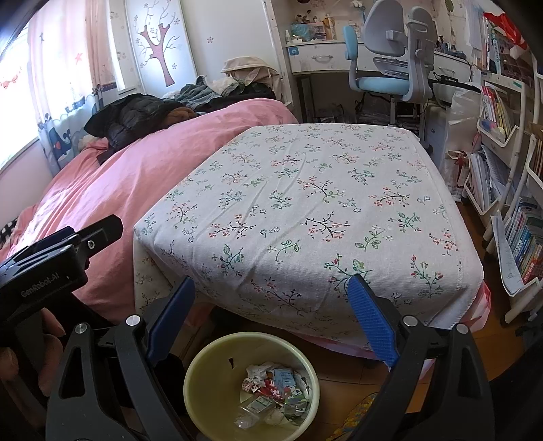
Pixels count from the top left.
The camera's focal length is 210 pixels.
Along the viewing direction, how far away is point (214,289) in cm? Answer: 27.7 centimeters.
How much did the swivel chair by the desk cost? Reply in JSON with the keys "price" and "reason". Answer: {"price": null, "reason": "The photo doesn't show what the chair cost, so I can't tell."}
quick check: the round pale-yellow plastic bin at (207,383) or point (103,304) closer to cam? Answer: Point (103,304).
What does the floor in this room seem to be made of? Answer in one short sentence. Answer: The floor seems to be made of wood or a wood-look material.
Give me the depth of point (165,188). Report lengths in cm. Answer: 38.3 centimeters.
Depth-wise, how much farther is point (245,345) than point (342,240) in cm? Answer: 12.3 centimeters.
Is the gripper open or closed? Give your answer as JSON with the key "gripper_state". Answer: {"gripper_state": "open"}
